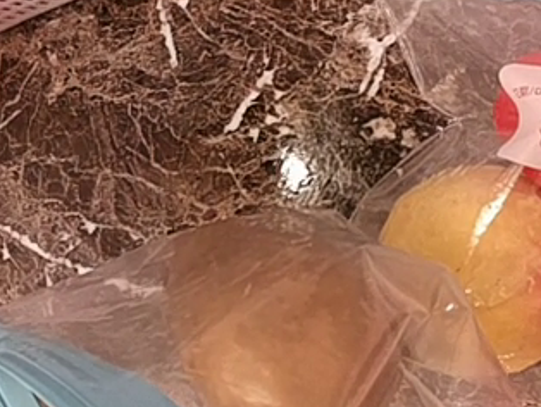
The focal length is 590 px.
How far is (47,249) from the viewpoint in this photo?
0.333 metres

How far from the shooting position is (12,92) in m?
0.372

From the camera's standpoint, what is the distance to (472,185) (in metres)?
0.180

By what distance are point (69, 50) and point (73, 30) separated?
0.59 inches

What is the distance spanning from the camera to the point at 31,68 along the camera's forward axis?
1.209ft

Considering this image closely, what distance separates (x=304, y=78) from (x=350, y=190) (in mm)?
63

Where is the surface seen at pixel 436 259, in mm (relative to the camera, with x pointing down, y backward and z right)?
(17, -177, 51)

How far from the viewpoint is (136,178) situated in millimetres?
316

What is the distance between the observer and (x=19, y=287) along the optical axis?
0.337 meters

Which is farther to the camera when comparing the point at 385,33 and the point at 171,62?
the point at 171,62

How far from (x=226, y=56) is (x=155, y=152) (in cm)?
6.4

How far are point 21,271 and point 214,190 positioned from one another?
140 millimetres

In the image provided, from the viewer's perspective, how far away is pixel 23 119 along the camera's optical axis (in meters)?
0.362

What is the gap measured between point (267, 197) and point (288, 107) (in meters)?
0.046

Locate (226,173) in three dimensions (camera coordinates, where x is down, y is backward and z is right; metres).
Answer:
(-0.015, -0.295, -0.022)

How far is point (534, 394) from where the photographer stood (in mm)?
213

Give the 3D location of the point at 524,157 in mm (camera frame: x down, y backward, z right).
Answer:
(-13, -155, 71)

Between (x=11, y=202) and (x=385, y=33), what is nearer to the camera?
(x=385, y=33)

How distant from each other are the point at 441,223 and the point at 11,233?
0.900 ft

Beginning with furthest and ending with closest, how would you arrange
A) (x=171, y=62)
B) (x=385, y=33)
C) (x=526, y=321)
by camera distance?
(x=171, y=62), (x=385, y=33), (x=526, y=321)

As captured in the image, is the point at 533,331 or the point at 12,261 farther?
the point at 12,261

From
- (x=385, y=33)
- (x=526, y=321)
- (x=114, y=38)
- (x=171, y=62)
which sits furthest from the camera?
(x=114, y=38)

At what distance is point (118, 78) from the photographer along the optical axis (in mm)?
336
